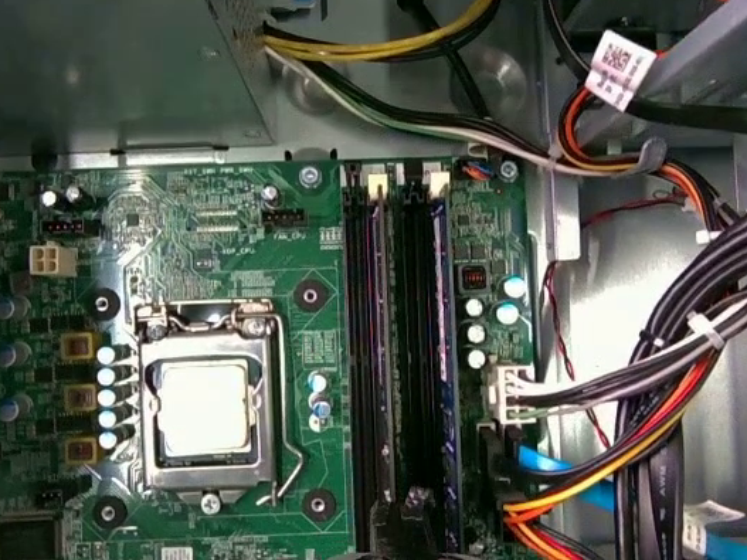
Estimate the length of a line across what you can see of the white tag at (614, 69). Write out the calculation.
True size ≈ 1.3 cm
Edges: (593, 59), (640, 83)
Size in the image = √((640 − 593)² + (83 − 59)²) = 53 px
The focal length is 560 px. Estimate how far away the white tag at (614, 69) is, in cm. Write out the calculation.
Distance from the camera = focal length × true size ÷ size in the image = 560 × 1.3 ÷ 53 = 13.7 cm
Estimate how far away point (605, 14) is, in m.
0.201
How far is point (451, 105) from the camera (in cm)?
21.7
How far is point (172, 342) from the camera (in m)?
0.198
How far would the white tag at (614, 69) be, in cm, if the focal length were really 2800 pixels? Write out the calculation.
Distance from the camera = focal length × true size ÷ size in the image = 2800 × 1.3 ÷ 53 = 68.7 cm
